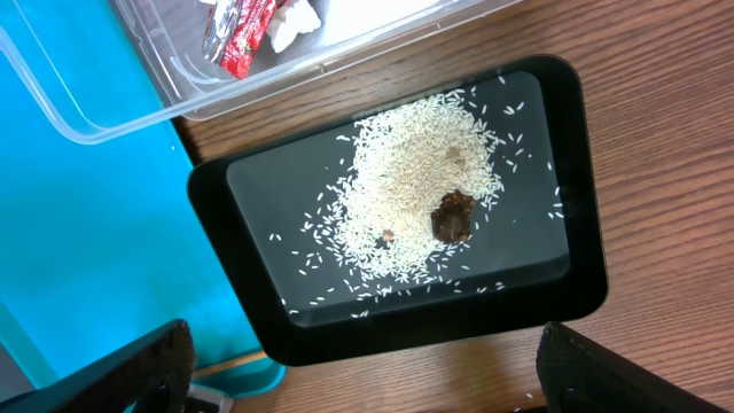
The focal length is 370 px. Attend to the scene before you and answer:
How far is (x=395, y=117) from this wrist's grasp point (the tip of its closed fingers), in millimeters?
206

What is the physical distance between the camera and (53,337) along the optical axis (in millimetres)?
402

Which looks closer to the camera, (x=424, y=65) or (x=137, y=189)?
(x=424, y=65)

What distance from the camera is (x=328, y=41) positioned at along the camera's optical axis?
26.2cm

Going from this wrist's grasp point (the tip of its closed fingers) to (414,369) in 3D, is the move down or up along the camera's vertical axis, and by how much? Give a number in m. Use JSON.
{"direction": "down", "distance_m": 0.122}

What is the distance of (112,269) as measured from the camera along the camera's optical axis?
1.182 ft

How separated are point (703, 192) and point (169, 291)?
17.94 inches

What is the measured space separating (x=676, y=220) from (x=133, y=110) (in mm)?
432

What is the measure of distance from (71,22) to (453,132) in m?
0.304

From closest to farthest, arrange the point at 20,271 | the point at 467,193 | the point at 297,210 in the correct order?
the point at 467,193 < the point at 297,210 < the point at 20,271

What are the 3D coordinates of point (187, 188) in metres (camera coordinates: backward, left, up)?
(-0.275, 0.131, 0.012)

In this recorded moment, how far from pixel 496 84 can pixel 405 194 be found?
0.335ft

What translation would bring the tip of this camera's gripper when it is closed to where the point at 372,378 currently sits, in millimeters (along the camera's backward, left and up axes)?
(-268, -8, -134)

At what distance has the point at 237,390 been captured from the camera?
38.7cm

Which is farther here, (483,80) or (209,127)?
(209,127)

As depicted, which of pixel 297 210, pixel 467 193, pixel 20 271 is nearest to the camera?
pixel 467 193

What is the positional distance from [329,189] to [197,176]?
100mm

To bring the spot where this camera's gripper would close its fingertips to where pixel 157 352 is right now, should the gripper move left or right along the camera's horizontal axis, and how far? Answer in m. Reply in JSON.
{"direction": "left", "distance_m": 0.044}

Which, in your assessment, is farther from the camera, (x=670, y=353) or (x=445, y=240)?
(x=670, y=353)

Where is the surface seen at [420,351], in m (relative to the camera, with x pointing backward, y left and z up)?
(-0.344, -0.052, -0.136)

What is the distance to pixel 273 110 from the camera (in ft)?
0.945

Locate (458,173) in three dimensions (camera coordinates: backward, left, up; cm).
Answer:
(-28.1, -7.1, 2.4)

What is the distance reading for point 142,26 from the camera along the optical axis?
27.5cm

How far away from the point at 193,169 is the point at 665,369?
42.3 centimetres

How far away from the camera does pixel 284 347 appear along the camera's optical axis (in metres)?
0.339

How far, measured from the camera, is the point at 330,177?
0.974ft

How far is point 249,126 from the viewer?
295 mm
